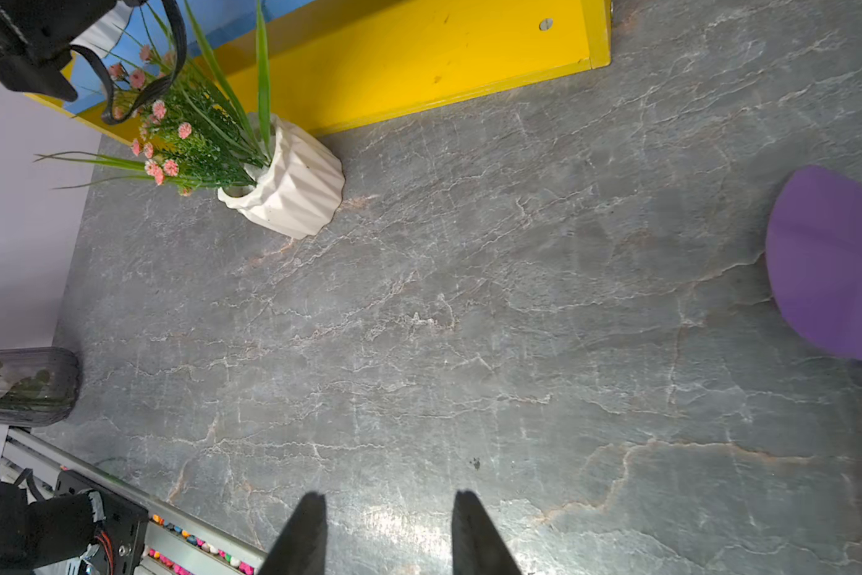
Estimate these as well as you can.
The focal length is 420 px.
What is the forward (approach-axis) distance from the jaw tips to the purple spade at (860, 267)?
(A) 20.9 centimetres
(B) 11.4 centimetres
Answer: B
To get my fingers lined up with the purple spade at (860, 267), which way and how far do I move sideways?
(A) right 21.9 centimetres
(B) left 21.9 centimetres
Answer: A
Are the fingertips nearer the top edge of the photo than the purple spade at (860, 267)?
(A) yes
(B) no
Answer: B
